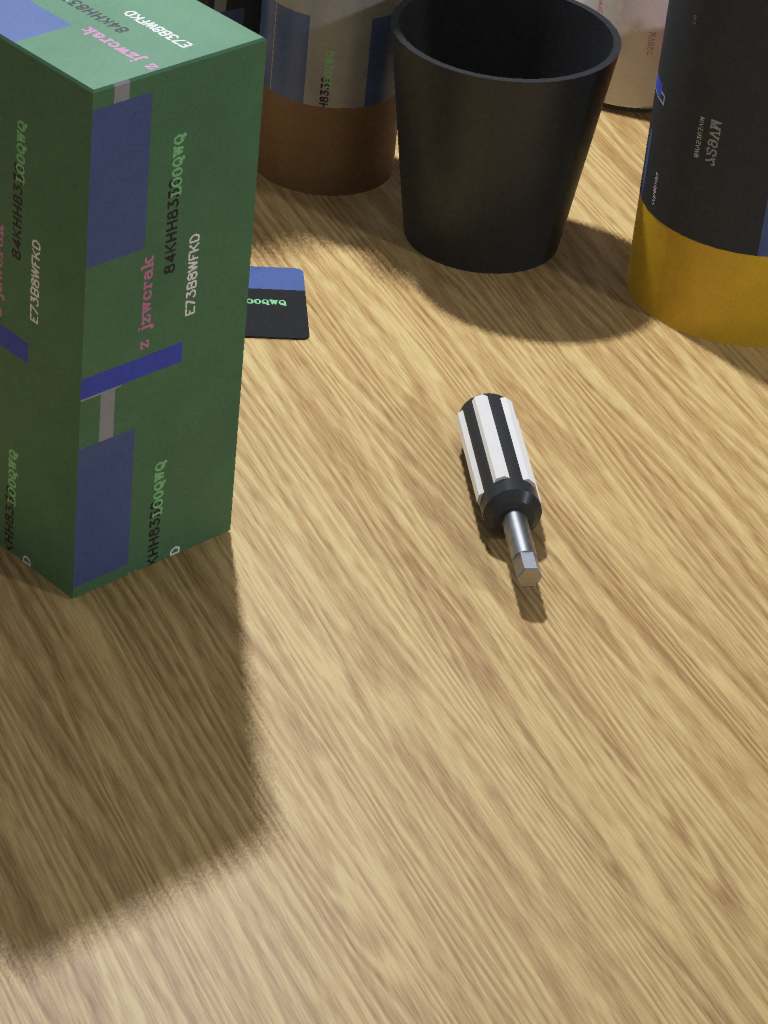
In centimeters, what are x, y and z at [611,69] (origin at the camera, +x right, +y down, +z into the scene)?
(8.8, -17.1, 116.8)

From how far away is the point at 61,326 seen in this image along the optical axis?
3.097 ft

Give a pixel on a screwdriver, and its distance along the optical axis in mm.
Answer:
(502, 478), 1039 mm

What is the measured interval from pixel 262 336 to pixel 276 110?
13.1cm

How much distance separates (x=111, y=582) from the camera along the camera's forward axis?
1.00 m

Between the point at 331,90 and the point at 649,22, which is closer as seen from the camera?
the point at 331,90

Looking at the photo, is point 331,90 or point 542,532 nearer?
point 542,532

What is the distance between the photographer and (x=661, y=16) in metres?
1.31

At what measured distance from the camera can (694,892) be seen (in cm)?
89.9

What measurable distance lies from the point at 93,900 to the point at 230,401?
20.0 centimetres

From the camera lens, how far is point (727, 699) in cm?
98.0

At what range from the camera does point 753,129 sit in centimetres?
112.2

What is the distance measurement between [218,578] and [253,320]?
17.1 cm

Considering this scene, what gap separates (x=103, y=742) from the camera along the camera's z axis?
0.93 m

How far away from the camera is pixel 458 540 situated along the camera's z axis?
1043mm

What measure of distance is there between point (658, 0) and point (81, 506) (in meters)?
0.45

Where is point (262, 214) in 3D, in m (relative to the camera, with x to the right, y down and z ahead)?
(-0.049, -0.121, 1.226)

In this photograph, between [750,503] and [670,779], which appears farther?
[750,503]
